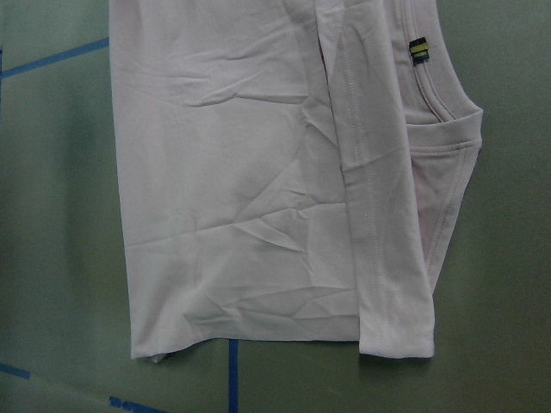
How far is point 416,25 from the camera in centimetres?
29.6

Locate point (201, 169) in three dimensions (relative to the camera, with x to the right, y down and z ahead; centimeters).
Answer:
(-7.1, -3.4, 38.0)

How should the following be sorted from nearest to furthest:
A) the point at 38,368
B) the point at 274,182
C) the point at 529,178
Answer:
the point at 529,178 → the point at 274,182 → the point at 38,368

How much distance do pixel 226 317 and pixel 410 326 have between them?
159 millimetres

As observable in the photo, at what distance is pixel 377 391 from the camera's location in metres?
0.297

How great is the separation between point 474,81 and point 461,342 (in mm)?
182

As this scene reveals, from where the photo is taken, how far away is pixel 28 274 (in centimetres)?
49.4

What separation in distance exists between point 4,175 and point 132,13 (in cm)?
28.5

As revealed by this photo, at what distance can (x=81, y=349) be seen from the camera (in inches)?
17.53

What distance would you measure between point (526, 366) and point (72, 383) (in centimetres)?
44.8

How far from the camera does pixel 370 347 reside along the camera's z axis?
297 mm

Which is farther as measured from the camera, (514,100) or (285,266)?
(285,266)

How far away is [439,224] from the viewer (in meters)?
0.283

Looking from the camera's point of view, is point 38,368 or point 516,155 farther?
point 38,368

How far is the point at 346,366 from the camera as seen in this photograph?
0.308m

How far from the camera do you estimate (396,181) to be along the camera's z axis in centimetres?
29.6

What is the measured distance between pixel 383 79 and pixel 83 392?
17.53 inches

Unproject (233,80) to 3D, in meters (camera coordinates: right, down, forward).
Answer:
(-0.040, -0.116, 0.369)

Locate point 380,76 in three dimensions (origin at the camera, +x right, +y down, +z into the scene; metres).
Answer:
(0.079, -0.098, 0.301)

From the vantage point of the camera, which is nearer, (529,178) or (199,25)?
(529,178)

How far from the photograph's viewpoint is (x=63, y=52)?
48.6 centimetres

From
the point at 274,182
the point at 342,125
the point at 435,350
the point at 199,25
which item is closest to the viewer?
the point at 435,350

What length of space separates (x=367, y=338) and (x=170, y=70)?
314mm
